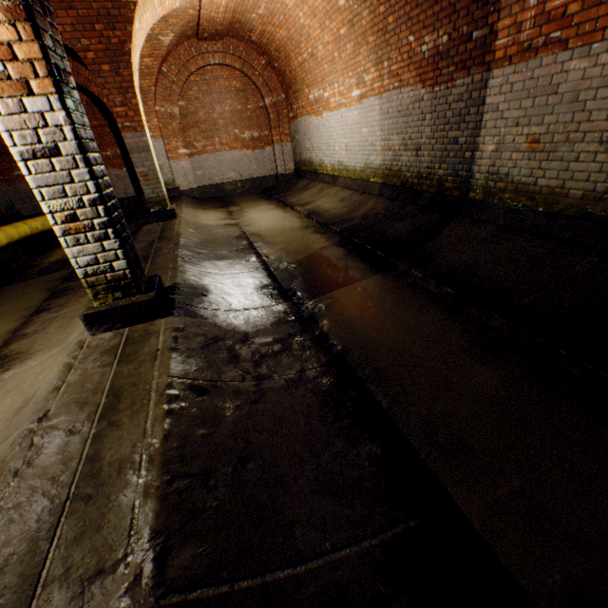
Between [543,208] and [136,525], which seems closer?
[136,525]

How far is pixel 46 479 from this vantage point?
1.54 metres

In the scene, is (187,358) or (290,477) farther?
(187,358)

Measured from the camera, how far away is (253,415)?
2070 mm

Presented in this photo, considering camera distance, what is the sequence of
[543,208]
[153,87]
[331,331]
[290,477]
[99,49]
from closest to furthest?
[290,477] < [331,331] < [543,208] < [99,49] < [153,87]

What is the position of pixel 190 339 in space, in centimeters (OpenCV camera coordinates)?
(-100, 31, 267)

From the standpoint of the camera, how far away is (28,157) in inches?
85.5

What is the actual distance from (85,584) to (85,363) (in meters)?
1.66

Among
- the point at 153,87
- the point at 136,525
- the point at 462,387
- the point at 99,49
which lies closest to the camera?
the point at 136,525

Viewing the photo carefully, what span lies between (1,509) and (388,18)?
7.34m

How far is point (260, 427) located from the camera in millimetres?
1995

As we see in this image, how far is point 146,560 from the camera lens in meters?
1.18

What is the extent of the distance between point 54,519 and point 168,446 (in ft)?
1.69

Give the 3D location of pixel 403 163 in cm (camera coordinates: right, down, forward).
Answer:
(192, -272, 589)

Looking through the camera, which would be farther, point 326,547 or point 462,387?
point 462,387

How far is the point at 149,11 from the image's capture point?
5.87 metres

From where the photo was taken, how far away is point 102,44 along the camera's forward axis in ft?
17.6

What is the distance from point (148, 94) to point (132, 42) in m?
4.59

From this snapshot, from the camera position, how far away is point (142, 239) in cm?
572

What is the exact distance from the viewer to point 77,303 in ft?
13.7

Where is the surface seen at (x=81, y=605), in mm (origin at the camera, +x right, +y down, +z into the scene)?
(-796, 1077, 1086)

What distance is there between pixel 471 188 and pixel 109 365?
5088mm

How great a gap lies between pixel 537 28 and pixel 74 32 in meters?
6.85
